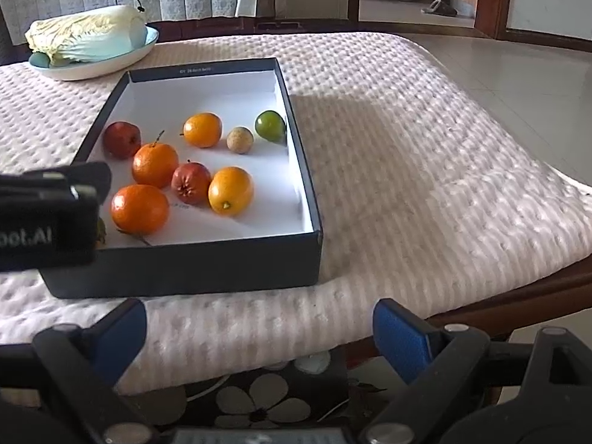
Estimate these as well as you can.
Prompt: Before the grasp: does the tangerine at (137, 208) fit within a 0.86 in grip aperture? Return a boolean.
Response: false

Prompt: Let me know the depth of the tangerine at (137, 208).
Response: 11 in

